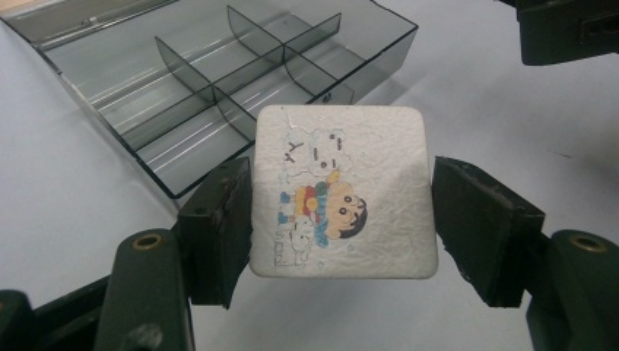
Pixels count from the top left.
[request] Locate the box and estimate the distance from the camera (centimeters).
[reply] (219, 94), 18 centimetres
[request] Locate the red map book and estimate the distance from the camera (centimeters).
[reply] I can't tell, because I don't see any red map book.
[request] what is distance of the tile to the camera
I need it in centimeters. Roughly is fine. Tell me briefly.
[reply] Roughly 9 centimetres from the viewpoint.
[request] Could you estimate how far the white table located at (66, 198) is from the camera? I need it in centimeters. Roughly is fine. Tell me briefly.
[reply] I'd estimate 17 centimetres.
